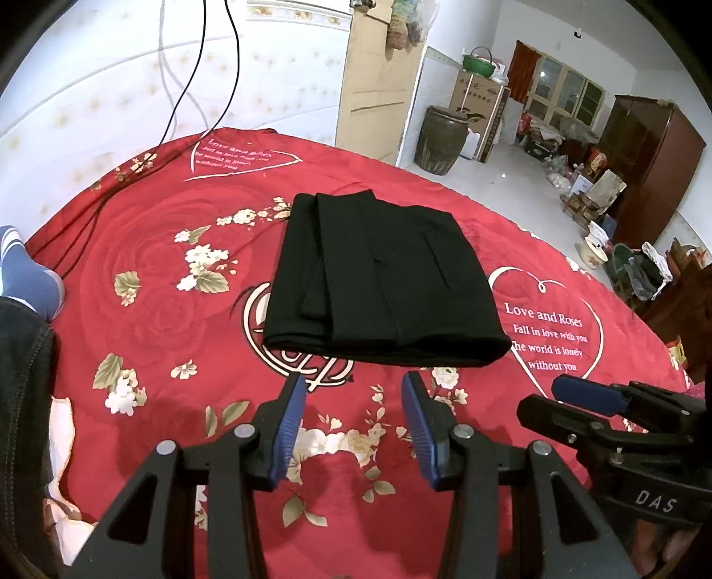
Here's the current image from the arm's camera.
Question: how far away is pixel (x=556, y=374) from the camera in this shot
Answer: 23.8 cm.

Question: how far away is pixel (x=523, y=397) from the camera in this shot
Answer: 22.1 cm.

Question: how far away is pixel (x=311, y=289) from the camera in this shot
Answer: 23.9 cm.

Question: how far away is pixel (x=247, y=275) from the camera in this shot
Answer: 26.2 cm.

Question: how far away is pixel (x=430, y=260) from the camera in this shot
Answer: 26.5 cm.

